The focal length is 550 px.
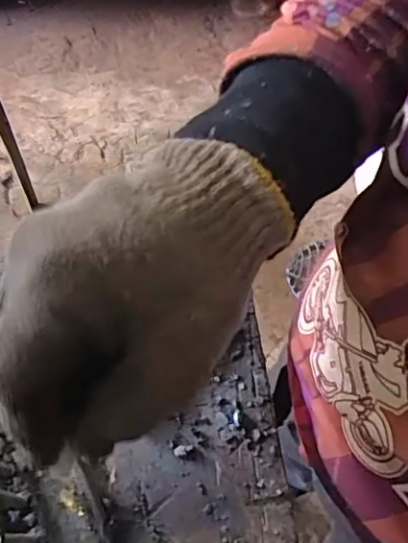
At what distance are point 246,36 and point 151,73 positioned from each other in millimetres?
528

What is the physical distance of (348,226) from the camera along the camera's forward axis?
28.9 centimetres

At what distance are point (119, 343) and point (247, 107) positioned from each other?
11.1 centimetres

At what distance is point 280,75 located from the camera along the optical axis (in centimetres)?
23.3

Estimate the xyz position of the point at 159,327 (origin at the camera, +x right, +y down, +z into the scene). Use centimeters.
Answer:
(-1.6, 1.9, 19.1)

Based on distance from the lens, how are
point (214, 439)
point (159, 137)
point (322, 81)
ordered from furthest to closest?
point (159, 137) → point (214, 439) → point (322, 81)

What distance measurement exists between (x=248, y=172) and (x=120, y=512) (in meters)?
0.178

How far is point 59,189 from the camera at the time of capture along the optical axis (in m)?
1.689

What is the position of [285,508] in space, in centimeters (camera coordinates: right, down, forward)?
(3.9, 11.5, 27.2)

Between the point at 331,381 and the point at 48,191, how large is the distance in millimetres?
1539

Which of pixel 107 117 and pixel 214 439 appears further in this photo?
pixel 107 117

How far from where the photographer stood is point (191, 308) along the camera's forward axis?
7.64 inches

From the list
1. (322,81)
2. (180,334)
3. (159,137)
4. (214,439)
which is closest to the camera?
(180,334)

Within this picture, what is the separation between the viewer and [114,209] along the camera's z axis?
0.195 metres

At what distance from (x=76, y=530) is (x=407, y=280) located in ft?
0.636

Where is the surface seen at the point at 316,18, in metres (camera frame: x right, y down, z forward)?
(0.050, -0.114, 0.253)

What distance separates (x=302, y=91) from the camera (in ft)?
0.750

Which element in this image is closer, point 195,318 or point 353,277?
point 195,318

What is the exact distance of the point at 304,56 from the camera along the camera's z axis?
0.234m

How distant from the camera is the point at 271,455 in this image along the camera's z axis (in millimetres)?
286

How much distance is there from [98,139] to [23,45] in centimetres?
63.9

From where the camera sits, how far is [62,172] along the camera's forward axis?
66.49 inches
